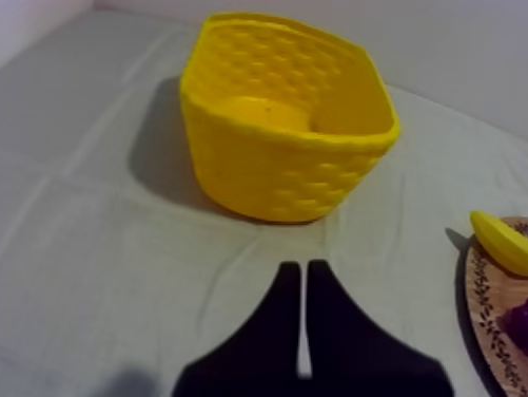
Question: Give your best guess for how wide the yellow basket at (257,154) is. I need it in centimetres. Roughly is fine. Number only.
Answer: 17

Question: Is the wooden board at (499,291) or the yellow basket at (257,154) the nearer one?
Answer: yellow basket

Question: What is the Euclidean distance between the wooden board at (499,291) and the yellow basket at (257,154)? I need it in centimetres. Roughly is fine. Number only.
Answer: 29

